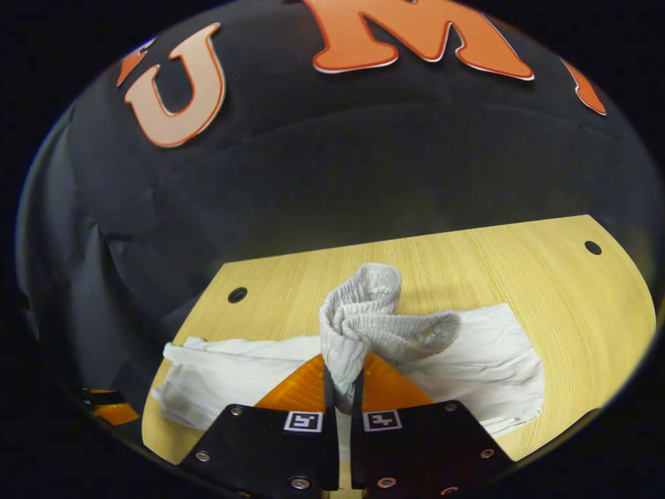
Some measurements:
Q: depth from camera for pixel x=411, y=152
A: around 13 inches
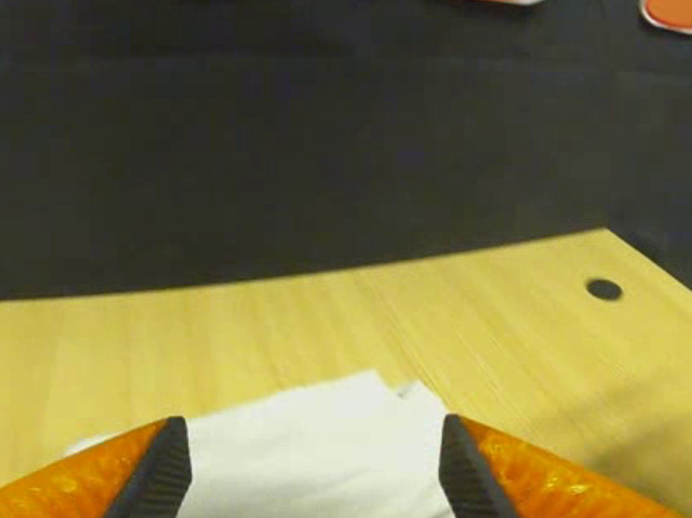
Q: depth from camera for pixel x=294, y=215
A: around 23 inches
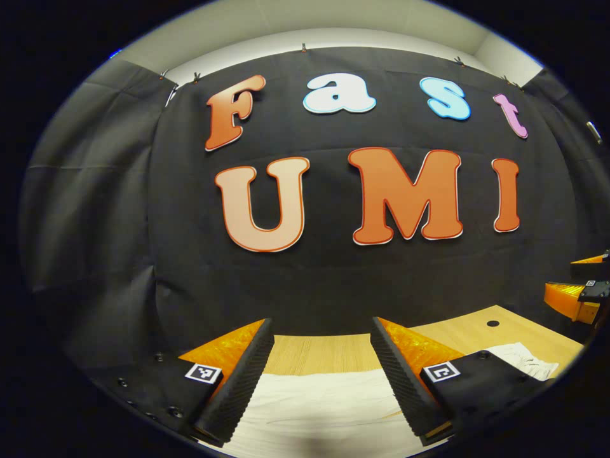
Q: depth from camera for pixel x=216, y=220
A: around 26 inches
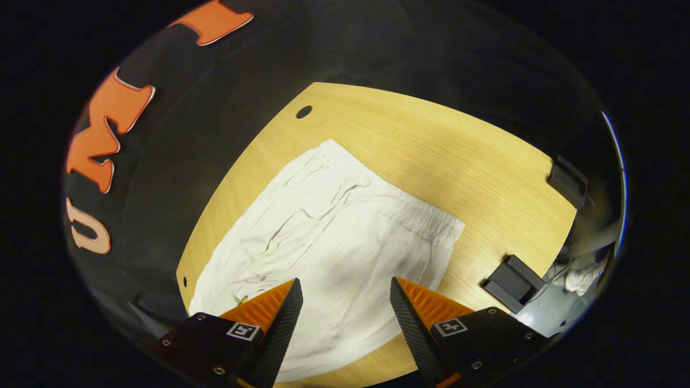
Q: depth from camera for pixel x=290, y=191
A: around 14 inches
